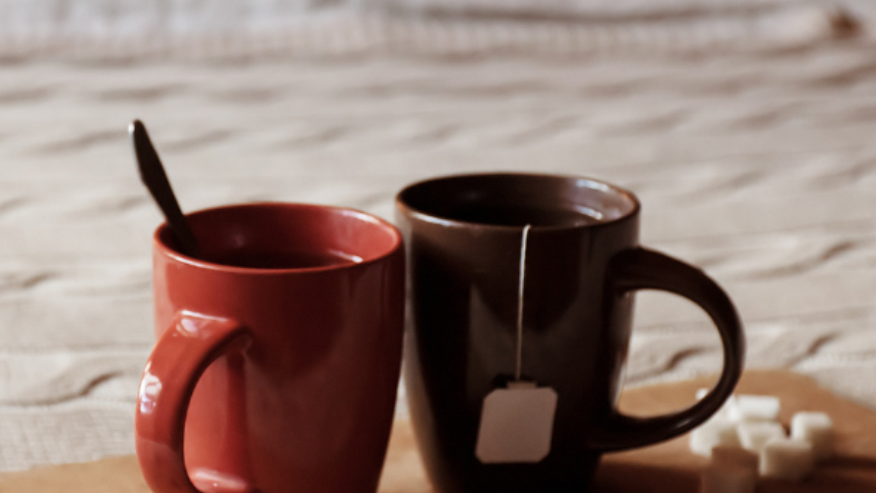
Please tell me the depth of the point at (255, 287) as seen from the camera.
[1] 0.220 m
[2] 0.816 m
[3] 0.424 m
[2]
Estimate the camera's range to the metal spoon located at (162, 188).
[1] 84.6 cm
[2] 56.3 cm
[1]
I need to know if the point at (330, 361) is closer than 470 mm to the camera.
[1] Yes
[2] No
[2]
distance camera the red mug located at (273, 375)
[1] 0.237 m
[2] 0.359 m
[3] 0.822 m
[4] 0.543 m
[3]
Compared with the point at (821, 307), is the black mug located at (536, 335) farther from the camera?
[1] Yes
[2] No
[2]
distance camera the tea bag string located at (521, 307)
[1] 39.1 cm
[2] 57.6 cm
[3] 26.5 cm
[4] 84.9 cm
[4]
